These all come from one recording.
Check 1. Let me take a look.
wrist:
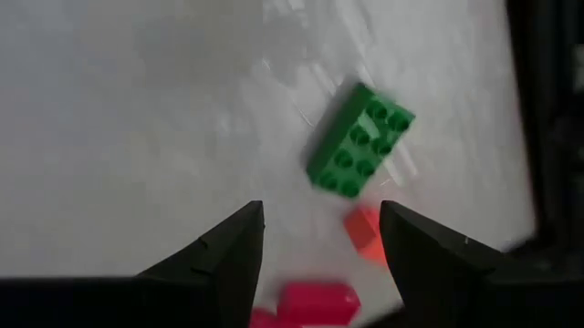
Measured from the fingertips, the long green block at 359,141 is 6.6 cm away.
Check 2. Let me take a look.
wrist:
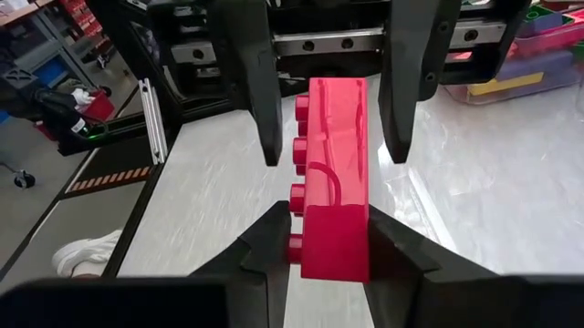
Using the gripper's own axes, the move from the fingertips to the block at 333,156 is 0.3 cm right, 2.5 cm up and 0.6 cm back.
